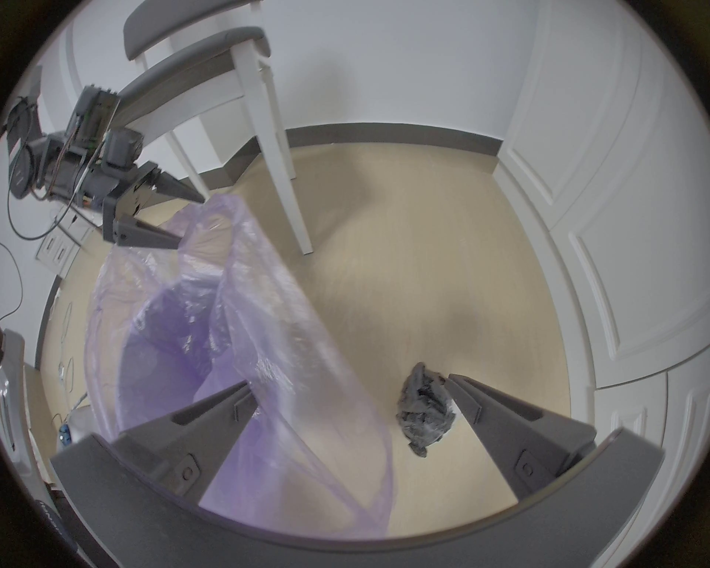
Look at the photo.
Give the range difference of the point at (446, 234) relative to the point at (381, 337). I need it in inches. Round it. Answer in JSON.
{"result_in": 4}
Give the range difference of the point at (340, 128) relative to the point at (401, 195). I need it in inches. Round it. Answer in JSON.
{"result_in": 5}
The point at (346, 335) and the point at (332, 231): how much farther off is the second one, in inches? Round it. Answer in JSON.
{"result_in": 5}
